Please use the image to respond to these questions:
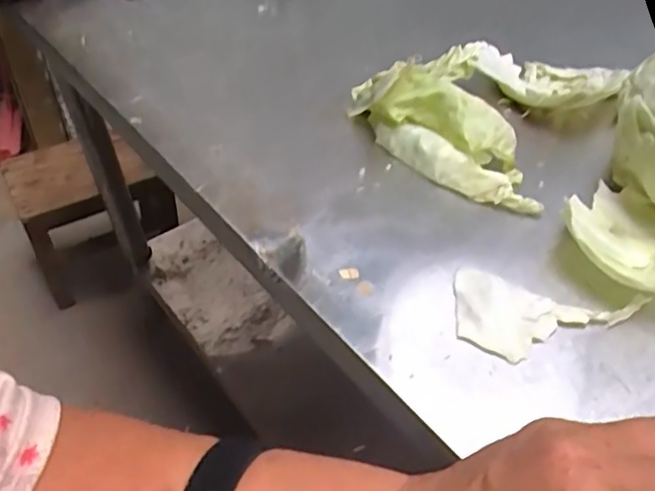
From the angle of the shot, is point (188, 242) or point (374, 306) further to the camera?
point (188, 242)

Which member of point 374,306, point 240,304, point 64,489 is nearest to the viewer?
point 64,489

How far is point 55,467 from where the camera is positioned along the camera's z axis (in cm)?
25.9

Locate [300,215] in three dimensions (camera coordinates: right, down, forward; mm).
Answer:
(-17, -19, 378)

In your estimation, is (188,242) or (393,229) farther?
(188,242)

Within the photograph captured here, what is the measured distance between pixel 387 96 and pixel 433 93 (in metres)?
0.033

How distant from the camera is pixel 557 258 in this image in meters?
0.371

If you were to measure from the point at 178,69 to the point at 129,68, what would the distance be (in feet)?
0.131

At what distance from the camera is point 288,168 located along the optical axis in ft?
1.341

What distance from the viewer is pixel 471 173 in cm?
39.3

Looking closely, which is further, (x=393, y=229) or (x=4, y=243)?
(x=4, y=243)

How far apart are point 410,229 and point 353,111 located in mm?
120

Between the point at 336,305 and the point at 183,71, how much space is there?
26.7 centimetres

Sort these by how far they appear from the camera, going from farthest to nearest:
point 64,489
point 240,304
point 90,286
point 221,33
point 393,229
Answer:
point 90,286, point 240,304, point 221,33, point 393,229, point 64,489

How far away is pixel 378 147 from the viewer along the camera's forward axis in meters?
0.430

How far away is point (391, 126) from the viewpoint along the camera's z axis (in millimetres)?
424

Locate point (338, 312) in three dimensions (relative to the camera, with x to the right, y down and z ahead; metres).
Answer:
(0.006, 0.036, 0.328)

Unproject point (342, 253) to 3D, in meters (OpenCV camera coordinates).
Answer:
(0.009, 0.005, 0.357)

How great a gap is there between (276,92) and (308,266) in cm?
20.4

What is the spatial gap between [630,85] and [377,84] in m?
0.162

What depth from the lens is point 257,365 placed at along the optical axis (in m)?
1.030

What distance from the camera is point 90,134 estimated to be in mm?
932

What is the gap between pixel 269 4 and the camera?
23.51 inches
